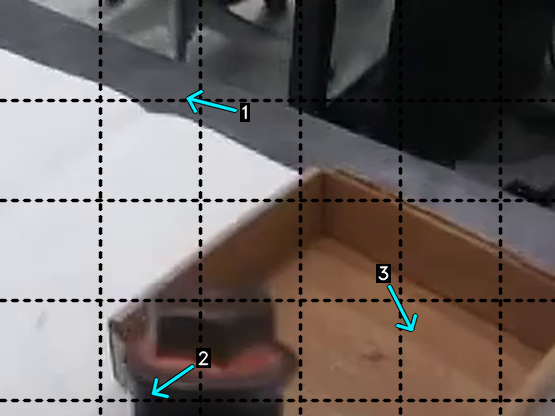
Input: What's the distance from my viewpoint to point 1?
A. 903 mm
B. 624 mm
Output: B.
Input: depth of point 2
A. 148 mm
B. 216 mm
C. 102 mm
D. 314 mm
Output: C.
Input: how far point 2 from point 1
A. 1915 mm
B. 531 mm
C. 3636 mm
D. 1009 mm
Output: B.
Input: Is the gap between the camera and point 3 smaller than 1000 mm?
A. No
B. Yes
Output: B.
